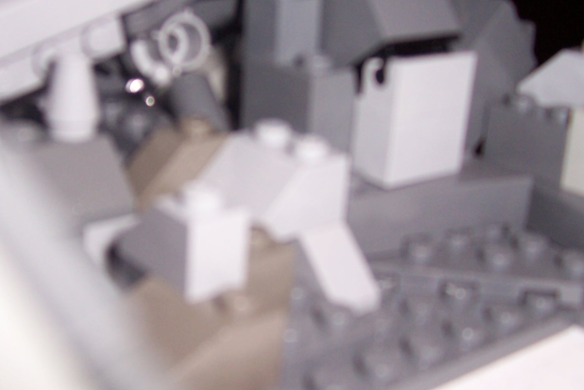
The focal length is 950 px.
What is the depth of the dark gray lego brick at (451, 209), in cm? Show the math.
Edges: (348, 222), (532, 188)
Physical size: about 2.9 cm
Size in pixels = sqrt((532 - 348)^2 + (222 - 188)^2) = 187 px
Depth = focal length * physical size / size in pixels = 950 * 2.9 / 187 = 14.7 cm
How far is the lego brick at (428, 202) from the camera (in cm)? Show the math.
Edges: (347, 222), (531, 188)
Physical size: about 2.9 cm
Size in pixels = sqrt((531 - 347)^2 + (222 - 188)^2) = 187 px
Depth = focal length * physical size / size in pixels = 950 * 2.9 / 187 = 14.7 cm
